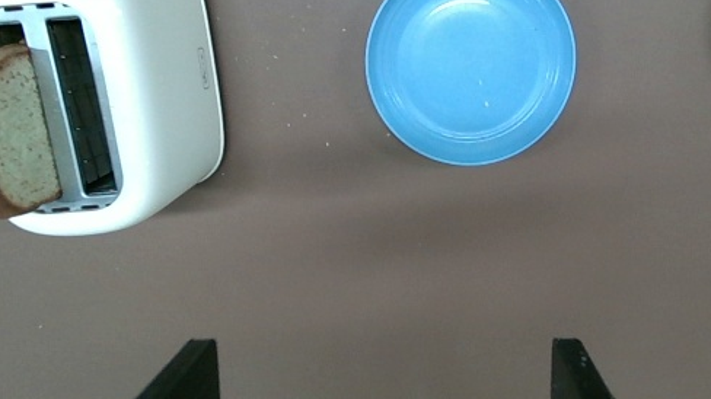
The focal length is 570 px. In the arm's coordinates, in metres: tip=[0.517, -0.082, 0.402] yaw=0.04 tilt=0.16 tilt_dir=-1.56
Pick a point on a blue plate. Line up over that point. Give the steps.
Blue plate: at (471, 44)
Where the gripper would land: (414, 98)
Offset right in the picture ≈ 0.055 m
Offset up in the picture ≈ 0.052 m
Picture right, in the arm's axes = (cos(yaw), sin(yaw)) = (cos(0.04), sin(0.04)) = (0.999, 0.040)
Picture up, in the arm's axes = (-sin(yaw), cos(yaw)) = (-0.040, 0.999)
Move = offset right × picture right + offset up × picture up = 0.055 × (0.999, 0.040) + 0.052 × (-0.040, 0.999) = (0.053, 0.054) m
Target = tip + move = (0.517, -0.082) + (0.053, 0.054) = (0.570, -0.028) m
Distance to move = √(0.053² + 0.054²) = 0.076 m
Lined up already (within 0.02 m)? 0.076 ≥ 0.02, so no
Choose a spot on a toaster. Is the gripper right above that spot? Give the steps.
Toaster: at (105, 8)
Where the gripper would land: (414, 98)
Offset right in the picture ≈ -0.207 m
Offset up in the picture ≈ 0.095 m
Picture right, in the arm's axes = (cos(yaw), sin(yaw)) = (cos(0.04), sin(0.04)) = (0.999, 0.040)
Picture up, in the arm's axes = (-sin(yaw), cos(yaw)) = (-0.040, 0.999)
Move = offset right × picture right + offset up × picture up = -0.207 × (0.999, 0.040) + 0.095 × (-0.040, 0.999) = (-0.211, 0.087) m
Target = tip + move = (0.517, -0.082) + (-0.211, 0.087) = (0.306, 0.005) m
Distance to move = √((-0.211)² + 0.087²) = 0.228 m
Lined up (within 0.02 m)? 0.228 ≥ 0.02, so no
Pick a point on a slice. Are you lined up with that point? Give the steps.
Slice: at (2, 149)
Where the gripper would land: (414, 98)
Offset right in the picture ≈ -0.259 m
Offset up in the picture ≈ 0.009 m (measured parallel to the ground, though from here the point appears below the landing spot)
Picture right, in the arm's axes = (cos(yaw), sin(yaw)) = (cos(0.04), sin(0.04)) = (0.999, 0.040)
Picture up, in the arm's axes = (-sin(yaw), cos(yaw)) = (-0.040, 0.999)
Move = offset right × picture right + offset up × picture up = -0.259 × (0.999, 0.040) + 0.009 × (-0.040, 0.999) = (-0.259, -0.001) m
Target = tip + move = (0.517, -0.082) + (-0.259, -0.001) = (0.258, -0.083) m
Distance to move = √((-0.259)² + (-0.001)²) = 0.259 m
Lined up (within 0.02 m)? 0.259 ≥ 0.02, so no
